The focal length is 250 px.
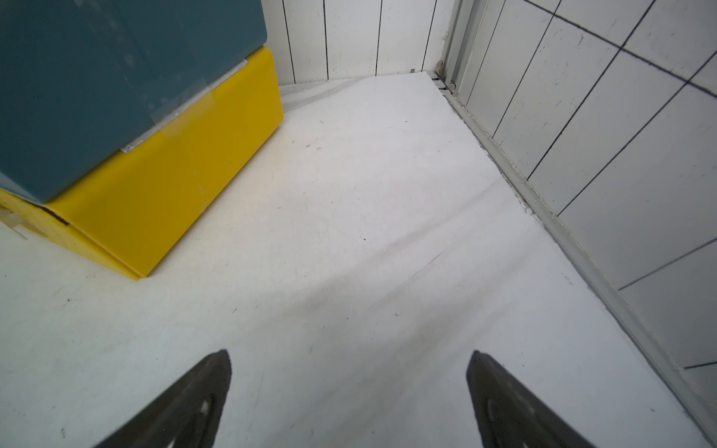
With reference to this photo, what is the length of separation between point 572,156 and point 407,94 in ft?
0.671

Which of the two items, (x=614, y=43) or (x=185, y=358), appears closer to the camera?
(x=185, y=358)

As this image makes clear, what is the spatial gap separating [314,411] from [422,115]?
313 mm

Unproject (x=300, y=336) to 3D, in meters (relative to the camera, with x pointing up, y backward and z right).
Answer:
(-0.068, -0.161, -0.032)

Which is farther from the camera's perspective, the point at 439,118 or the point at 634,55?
the point at 439,118

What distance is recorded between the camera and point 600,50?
231 mm

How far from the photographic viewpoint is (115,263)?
160 millimetres

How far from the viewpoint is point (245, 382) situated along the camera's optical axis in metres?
0.146

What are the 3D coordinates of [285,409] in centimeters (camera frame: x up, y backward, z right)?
(-9.6, -13.9, -3.6)

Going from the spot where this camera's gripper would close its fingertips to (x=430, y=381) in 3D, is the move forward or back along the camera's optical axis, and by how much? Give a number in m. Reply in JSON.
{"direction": "forward", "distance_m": 0.052}

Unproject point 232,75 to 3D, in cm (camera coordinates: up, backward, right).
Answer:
(11.6, -20.9, -9.8)

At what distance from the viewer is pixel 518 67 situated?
31.5cm

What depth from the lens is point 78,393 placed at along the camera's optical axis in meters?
0.142

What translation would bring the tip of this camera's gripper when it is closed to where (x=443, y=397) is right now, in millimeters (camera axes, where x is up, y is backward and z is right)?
(-41, -48, 53)

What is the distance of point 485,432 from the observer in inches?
3.34

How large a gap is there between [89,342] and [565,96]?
1.489 feet

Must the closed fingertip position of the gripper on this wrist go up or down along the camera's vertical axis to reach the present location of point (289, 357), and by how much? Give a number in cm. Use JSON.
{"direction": "down", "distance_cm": 2.6}

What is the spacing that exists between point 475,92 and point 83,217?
45.4 cm

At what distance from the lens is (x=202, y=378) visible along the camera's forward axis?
0.078 m

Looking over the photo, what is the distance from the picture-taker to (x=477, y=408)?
0.296 ft

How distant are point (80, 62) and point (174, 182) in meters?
0.077

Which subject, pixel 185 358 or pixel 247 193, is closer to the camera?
pixel 185 358

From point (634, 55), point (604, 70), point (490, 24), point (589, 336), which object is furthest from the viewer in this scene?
point (490, 24)

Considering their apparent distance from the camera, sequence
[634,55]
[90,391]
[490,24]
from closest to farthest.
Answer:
1. [90,391]
2. [634,55]
3. [490,24]

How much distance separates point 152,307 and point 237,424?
9.6cm

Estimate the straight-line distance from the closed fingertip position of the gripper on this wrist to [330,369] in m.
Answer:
0.065

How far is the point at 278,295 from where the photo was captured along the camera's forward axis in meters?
0.177
